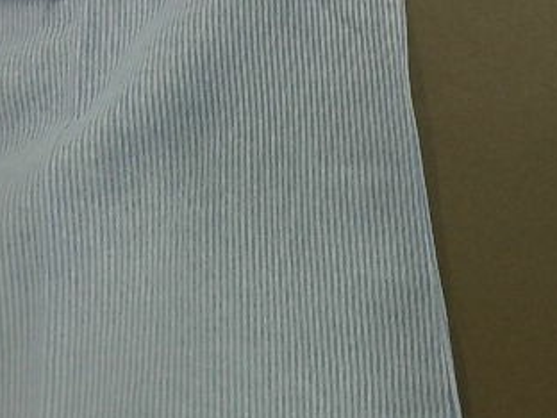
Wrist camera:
What's the camera depth reading for the surface at [340, 274]?
Roughly 310 millimeters from the viewpoint.

how far away is the surface at [359, 91] from the camera in this shot
Roughly 328 millimeters.

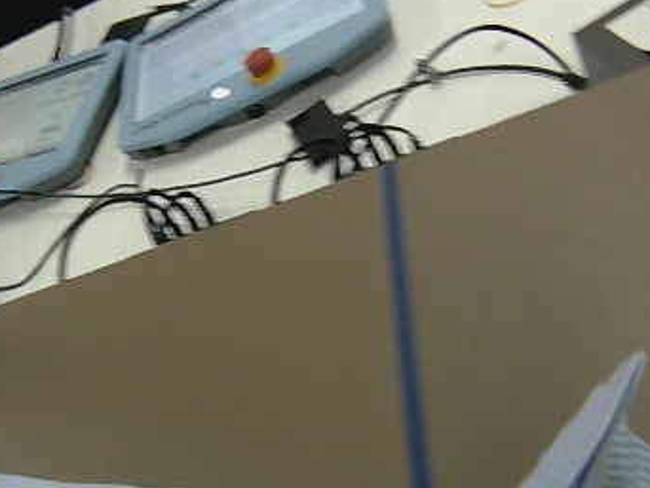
What's the camera depth reading for the surface at [432, 111]?
Roughly 747 millimeters from the viewpoint.

how far away is the surface at [417, 287] from the camera in this shot
Roughly 484 millimeters.

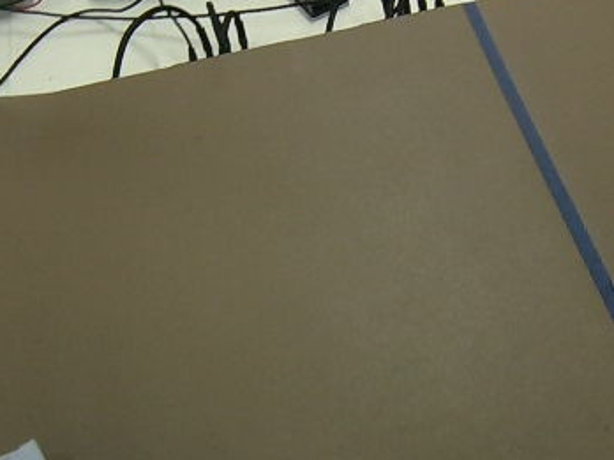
What's the camera depth reading for the surface at [6, 217]?
Roughly 540 millimeters from the viewpoint.

how far away is the surface at [362, 425] from the camera in this shot
Roughly 418 millimeters.

